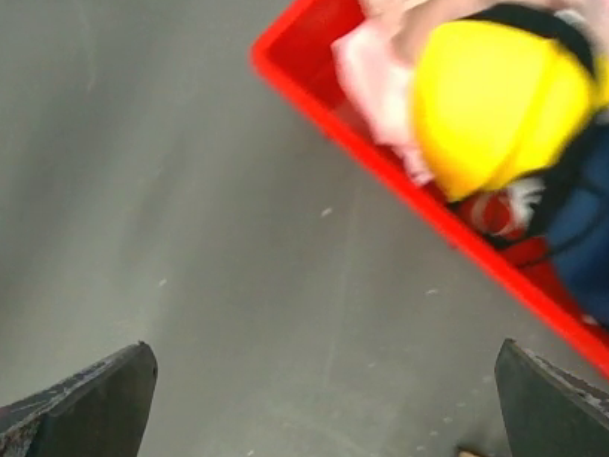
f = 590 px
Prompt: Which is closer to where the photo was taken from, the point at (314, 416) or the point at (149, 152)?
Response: the point at (314, 416)

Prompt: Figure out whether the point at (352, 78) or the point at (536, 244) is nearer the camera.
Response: the point at (536, 244)

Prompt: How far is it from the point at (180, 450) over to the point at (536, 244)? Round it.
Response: about 0.33 m

